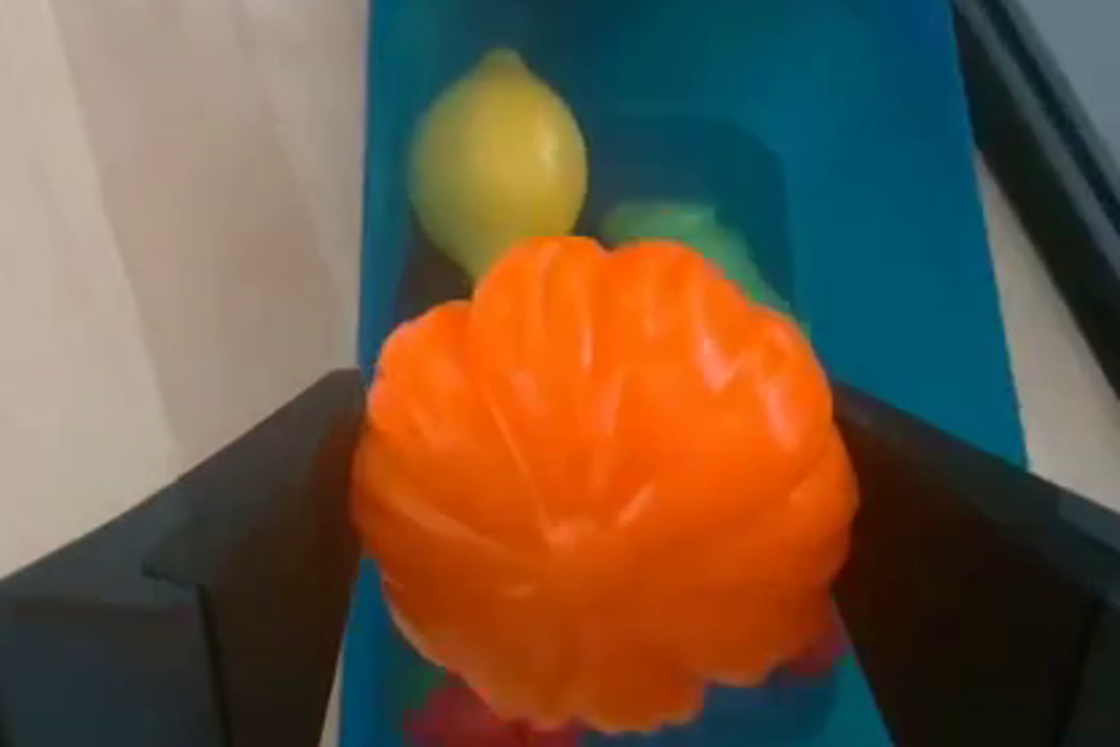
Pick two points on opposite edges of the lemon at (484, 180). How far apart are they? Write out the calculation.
Physical span ≈ 4.5 cm
Endpoints: (425, 232), (569, 107)
Apparent span = sqrt((569 - 425)^2 + (232 - 107)^2) = 191 px
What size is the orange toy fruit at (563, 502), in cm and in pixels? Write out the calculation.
Physical span ≈ 4.6 cm
Endpoints: (388, 594), (819, 370)
Apparent span = sqrt((819 - 388)^2 + (594 - 370)^2) = 486 px
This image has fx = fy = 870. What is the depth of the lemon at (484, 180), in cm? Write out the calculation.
Distance = focal length * physical span / apparent span = 870 * 4.5 / 191 = 20.5 cm
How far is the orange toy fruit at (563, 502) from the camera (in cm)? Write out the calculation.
Distance = focal length * physical span / apparent span = 870 * 4.6 / 486 = 8.2 cm
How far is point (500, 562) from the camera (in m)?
0.076
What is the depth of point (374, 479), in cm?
8.2
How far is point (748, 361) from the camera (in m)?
0.081
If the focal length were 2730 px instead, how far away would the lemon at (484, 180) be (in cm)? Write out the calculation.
Distance = focal length * physical span / apparent span = 2730 * 4.5 / 191 = 64.3 cm
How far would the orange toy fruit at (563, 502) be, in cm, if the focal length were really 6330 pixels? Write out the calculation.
Distance = focal length * physical span / apparent span = 6330 * 4.6 / 486 = 59.9 cm
